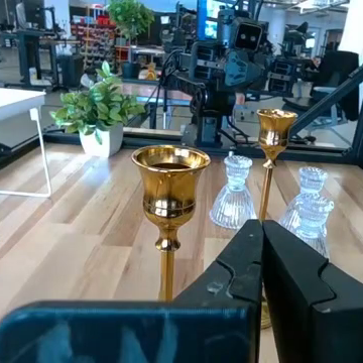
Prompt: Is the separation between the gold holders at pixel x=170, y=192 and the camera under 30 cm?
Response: yes

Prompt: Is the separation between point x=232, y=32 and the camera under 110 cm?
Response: yes

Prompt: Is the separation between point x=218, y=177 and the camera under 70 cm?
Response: yes

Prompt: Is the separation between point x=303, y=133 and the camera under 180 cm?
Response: yes

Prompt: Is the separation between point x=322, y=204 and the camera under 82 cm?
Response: yes

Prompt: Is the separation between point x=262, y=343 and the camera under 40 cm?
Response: yes

